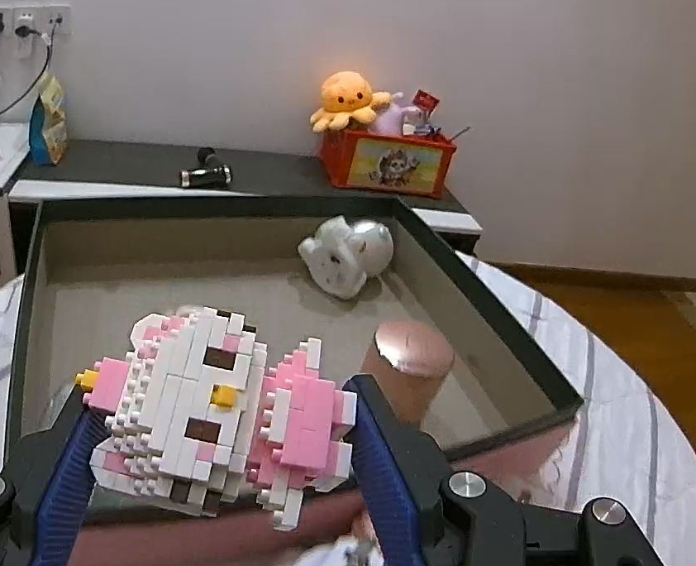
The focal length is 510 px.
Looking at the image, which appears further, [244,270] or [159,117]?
[159,117]

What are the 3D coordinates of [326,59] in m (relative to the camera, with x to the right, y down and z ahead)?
(-0.037, -0.611, 1.320)

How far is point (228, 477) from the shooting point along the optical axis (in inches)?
3.53

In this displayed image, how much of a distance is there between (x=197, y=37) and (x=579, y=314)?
5.554ft

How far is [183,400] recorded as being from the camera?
92 millimetres

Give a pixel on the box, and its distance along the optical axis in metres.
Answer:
(462, 307), 0.351 metres

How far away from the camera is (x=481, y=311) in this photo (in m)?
0.333

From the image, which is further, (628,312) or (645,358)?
(628,312)

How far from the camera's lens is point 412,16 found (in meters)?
1.307

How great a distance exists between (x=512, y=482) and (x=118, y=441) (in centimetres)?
23.9

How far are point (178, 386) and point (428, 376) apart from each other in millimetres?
180

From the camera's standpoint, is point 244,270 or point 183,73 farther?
point 183,73

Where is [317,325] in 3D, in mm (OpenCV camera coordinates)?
(-20, 29, 345)

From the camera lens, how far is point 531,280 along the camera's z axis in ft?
6.559

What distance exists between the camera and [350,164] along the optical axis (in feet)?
4.223

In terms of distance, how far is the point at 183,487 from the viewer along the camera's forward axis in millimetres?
87

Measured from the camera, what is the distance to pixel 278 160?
1.383 metres

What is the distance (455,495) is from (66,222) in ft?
1.028
